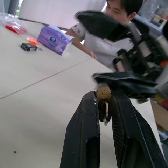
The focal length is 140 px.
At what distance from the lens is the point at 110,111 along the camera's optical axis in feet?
0.28

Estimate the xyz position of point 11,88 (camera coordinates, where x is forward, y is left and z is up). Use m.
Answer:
(0.280, 0.144, -0.009)

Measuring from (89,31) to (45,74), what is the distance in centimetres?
26.0

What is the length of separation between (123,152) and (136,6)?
35.20 inches

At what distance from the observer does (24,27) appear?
0.57m

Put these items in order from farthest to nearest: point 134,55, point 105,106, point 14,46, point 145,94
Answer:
1. point 14,46
2. point 134,55
3. point 145,94
4. point 105,106

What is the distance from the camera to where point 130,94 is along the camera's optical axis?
4.38 inches

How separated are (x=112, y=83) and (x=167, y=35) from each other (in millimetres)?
88

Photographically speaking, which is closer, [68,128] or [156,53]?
[68,128]

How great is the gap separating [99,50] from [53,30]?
41.2cm

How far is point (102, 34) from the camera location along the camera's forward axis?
15.6 cm

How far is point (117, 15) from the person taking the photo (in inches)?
31.08

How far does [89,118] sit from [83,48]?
783 mm

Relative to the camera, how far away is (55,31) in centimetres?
53.3

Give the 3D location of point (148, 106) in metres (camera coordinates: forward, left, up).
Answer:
(0.586, -0.279, -0.100)

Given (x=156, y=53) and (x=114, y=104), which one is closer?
(x=114, y=104)

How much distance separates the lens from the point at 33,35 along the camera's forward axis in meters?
0.57

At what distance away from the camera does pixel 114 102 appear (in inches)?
3.20

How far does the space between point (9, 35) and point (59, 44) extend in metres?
0.17

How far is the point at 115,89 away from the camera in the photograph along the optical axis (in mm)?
93

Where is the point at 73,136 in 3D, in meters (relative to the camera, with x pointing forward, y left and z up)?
(0.061, 0.005, -0.023)

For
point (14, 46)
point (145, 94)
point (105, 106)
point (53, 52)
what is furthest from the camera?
point (53, 52)

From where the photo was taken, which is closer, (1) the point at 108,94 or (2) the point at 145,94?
(1) the point at 108,94
